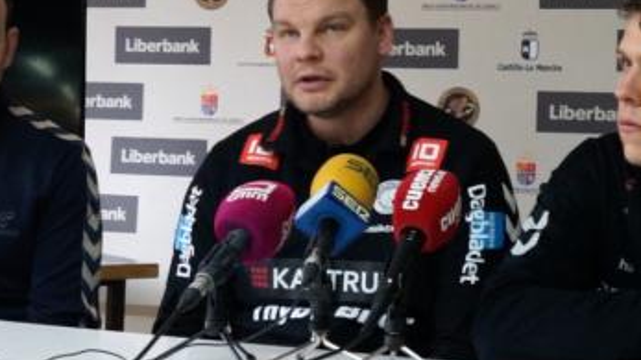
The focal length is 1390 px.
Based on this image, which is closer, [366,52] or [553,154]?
[366,52]

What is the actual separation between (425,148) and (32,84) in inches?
66.5

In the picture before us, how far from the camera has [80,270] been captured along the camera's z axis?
2.63 meters

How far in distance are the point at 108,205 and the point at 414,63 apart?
1.24 m

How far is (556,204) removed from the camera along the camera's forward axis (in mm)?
2215

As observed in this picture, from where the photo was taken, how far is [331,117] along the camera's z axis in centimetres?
256

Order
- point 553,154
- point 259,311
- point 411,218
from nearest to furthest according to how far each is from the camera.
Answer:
point 411,218 < point 259,311 < point 553,154

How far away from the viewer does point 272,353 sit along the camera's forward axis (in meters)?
2.14

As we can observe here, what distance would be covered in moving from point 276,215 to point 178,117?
3099 mm

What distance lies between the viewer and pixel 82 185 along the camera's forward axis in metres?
2.68

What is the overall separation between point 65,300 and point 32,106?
3.98ft

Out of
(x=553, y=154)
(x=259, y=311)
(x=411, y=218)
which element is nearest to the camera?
(x=411, y=218)

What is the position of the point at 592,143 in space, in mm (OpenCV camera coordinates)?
(449, -61, 2291)

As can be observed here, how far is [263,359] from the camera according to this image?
2.09 metres

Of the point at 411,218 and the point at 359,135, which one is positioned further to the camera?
the point at 359,135

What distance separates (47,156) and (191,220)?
1.06 feet

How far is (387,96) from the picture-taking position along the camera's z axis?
8.59 ft

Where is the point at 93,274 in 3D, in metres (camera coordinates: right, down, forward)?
(-0.43, 0.18, 2.68)

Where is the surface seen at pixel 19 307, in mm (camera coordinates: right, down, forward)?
(-572, 241, 2666)

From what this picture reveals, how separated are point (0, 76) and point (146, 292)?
2350 millimetres

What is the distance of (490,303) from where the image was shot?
2.13 m

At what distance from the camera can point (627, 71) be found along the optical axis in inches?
84.2

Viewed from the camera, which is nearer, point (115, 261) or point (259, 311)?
point (259, 311)
